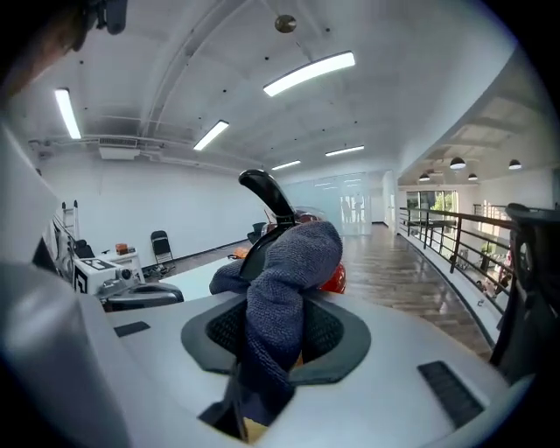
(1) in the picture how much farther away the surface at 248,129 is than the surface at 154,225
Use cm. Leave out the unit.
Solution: 66
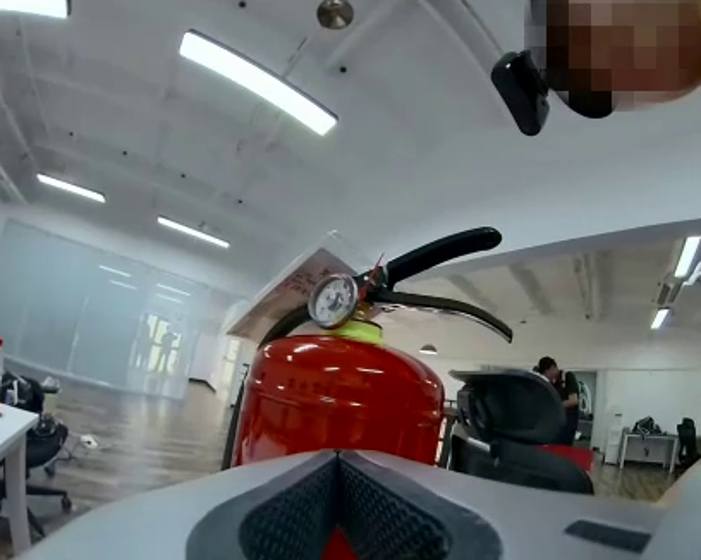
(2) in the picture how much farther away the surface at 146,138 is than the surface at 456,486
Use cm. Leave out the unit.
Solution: 295
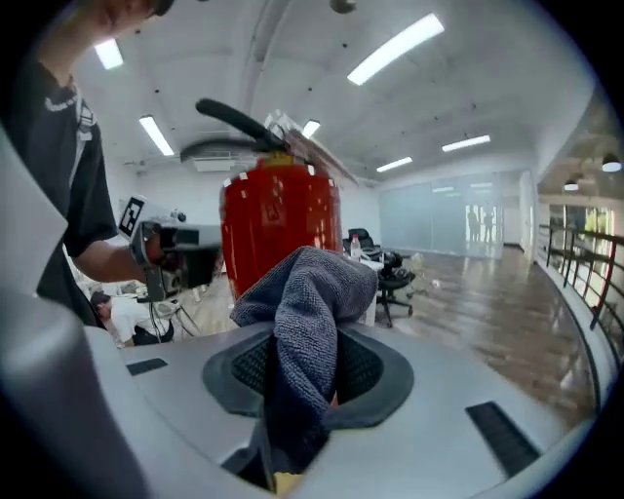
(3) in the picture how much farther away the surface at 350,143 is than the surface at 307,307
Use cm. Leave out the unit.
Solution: 383
